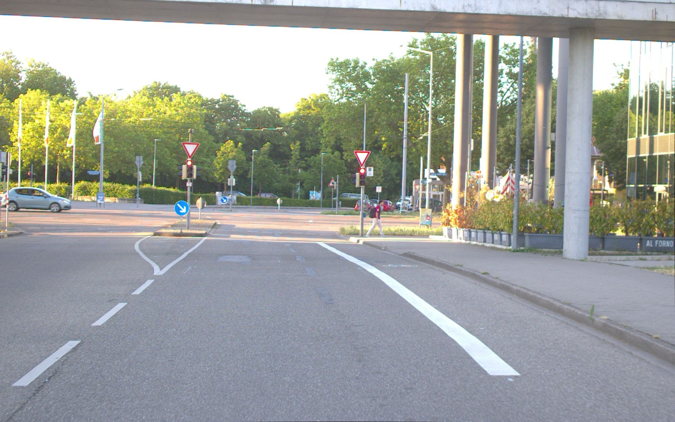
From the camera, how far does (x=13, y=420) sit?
7.97 m

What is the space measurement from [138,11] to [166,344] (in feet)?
60.4

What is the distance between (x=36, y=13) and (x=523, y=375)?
2269 centimetres

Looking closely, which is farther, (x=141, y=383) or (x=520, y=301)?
(x=520, y=301)

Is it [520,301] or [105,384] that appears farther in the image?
[520,301]

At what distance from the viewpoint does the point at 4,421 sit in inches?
311

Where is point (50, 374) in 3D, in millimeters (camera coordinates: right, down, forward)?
(-2325, 1358, 9820)

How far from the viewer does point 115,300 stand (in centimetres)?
1657

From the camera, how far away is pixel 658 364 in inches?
420

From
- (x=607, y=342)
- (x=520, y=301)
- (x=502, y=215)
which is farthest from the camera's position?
(x=502, y=215)

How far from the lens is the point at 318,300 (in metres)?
17.0

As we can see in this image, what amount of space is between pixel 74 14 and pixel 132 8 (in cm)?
211

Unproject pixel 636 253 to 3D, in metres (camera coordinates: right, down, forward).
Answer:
(6.86, 1.06, 27.46)

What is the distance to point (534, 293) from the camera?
17.9 metres

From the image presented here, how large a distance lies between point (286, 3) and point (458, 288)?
10.00m

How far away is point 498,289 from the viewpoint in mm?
19116

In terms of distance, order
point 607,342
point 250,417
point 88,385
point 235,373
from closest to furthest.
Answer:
1. point 250,417
2. point 88,385
3. point 235,373
4. point 607,342

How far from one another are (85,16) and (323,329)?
1879 centimetres

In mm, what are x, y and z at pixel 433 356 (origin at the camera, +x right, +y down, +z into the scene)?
(910, 1378, 11183)

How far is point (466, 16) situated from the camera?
92.0 feet

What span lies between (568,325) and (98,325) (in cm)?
532

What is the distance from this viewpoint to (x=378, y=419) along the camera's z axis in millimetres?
8011

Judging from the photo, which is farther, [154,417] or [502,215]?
[502,215]
